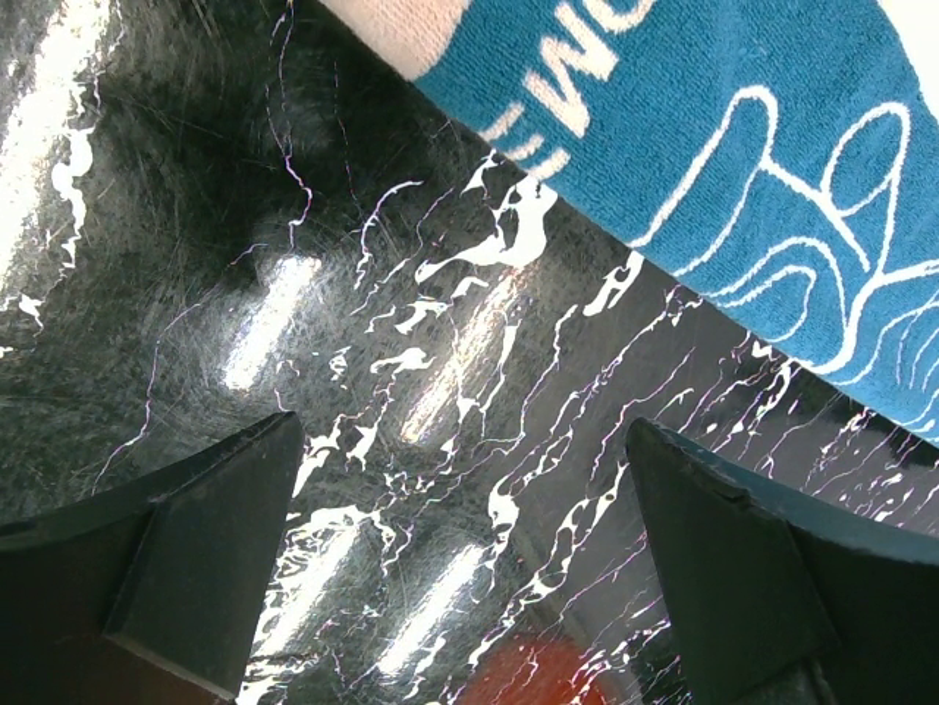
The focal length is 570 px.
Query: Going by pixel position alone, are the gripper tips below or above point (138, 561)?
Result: above
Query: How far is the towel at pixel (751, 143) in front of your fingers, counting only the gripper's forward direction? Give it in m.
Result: 0.107 m
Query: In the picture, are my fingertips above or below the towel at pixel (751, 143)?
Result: below
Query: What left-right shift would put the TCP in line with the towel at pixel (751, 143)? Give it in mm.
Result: right: 100 mm
